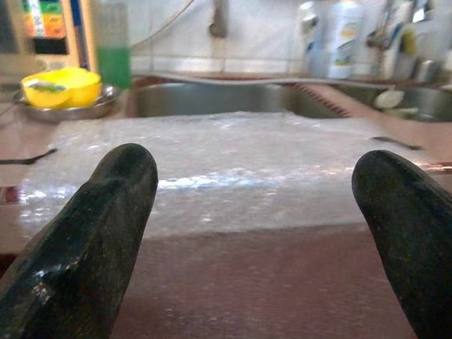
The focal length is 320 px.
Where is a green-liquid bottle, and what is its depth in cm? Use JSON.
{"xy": [112, 37], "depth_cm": 61.0}
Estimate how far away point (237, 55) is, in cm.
87.1
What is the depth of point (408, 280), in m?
0.074
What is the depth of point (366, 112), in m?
0.629
